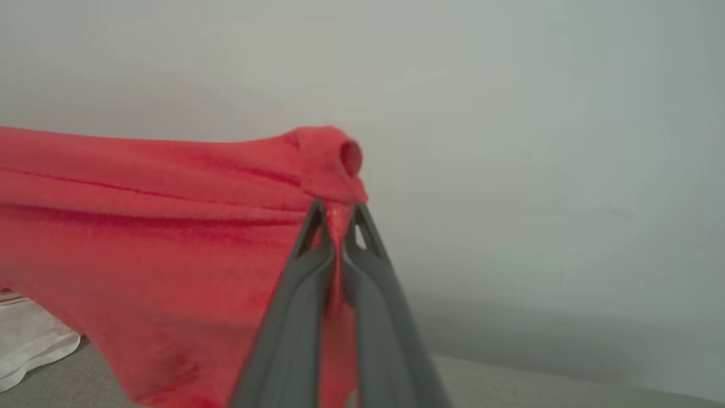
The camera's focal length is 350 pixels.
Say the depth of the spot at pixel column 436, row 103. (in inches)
approximately 9.8 inches

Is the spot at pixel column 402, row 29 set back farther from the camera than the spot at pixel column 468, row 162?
no

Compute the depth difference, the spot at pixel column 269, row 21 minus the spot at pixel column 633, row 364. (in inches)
approximately -8.3 inches

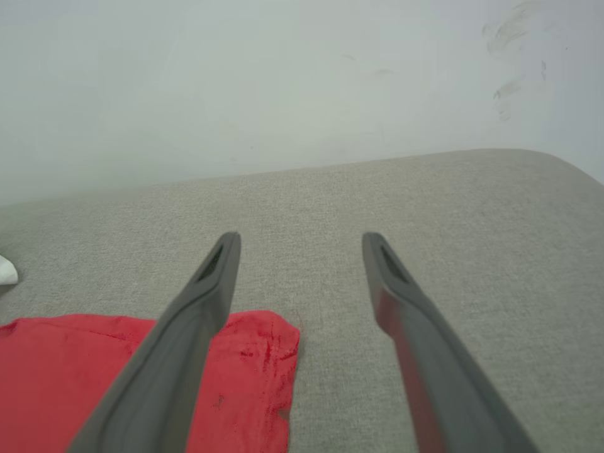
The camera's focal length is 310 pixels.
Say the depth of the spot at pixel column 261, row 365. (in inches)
approximately 7.5 inches

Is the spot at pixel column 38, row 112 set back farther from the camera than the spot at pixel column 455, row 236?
yes

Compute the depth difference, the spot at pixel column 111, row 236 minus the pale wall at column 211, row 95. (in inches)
approximately -6.7 inches

